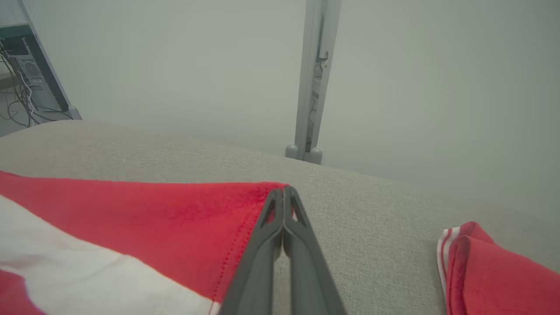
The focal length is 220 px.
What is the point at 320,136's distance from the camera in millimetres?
630

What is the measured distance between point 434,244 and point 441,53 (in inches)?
16.55

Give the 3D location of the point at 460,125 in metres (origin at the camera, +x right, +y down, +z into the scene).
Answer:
(0.426, -0.118, 0.496)

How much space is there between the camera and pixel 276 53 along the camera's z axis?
539 millimetres

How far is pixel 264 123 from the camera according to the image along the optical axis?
25.77 inches

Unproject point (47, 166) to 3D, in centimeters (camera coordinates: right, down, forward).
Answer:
(-38.0, -1.6, 33.9)

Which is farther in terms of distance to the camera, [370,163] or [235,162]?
[370,163]

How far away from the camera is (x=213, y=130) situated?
0.73 meters

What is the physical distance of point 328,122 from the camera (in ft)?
1.97

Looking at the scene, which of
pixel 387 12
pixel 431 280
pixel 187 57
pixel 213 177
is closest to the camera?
pixel 431 280

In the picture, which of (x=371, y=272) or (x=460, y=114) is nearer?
(x=371, y=272)

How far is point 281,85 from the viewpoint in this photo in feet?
1.90

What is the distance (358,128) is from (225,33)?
42.4 cm

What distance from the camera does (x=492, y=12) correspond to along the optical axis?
377 mm

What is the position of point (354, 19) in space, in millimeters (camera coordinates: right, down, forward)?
(161, -338, 458)

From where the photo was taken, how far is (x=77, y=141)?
16.21 inches

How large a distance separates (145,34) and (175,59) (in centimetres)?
10.6

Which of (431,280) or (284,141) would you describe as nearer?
(431,280)

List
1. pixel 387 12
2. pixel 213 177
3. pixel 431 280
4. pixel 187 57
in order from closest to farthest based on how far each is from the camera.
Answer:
pixel 431 280, pixel 213 177, pixel 387 12, pixel 187 57

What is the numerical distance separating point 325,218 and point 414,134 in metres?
0.43

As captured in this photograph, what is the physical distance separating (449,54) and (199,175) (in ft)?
1.80

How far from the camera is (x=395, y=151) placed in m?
0.58

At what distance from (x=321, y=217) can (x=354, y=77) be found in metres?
0.40
